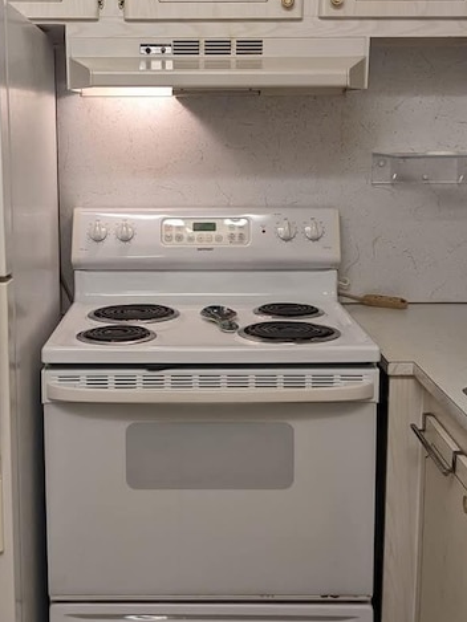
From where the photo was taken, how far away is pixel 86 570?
2.10 meters

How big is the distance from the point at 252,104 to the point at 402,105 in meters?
0.45

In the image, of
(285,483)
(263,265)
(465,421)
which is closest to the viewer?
(465,421)

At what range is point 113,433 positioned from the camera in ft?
6.73

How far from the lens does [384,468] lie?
221 centimetres

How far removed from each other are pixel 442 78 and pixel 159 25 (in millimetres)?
901

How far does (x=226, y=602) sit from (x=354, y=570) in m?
0.32

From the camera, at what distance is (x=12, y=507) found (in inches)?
73.8

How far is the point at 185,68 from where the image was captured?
7.05 ft

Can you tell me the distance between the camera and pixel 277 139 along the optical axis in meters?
2.62

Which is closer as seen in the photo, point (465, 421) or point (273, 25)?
point (465, 421)

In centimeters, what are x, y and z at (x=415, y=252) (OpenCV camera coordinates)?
(56, -18, 271)

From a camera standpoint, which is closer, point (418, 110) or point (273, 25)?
point (273, 25)

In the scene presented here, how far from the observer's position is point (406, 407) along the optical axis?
211 cm

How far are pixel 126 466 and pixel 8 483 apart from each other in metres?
0.31

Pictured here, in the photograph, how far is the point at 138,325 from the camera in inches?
88.5

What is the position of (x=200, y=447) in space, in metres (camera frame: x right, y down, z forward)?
(-0.08, 0.32, 2.07)

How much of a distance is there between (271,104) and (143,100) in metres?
0.38

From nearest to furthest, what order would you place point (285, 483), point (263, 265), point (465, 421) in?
1. point (465, 421)
2. point (285, 483)
3. point (263, 265)

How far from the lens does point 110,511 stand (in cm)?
208

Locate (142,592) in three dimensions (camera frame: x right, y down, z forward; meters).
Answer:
(-0.22, 0.67, 2.12)

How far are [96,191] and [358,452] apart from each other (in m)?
1.12

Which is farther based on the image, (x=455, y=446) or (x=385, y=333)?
(x=385, y=333)
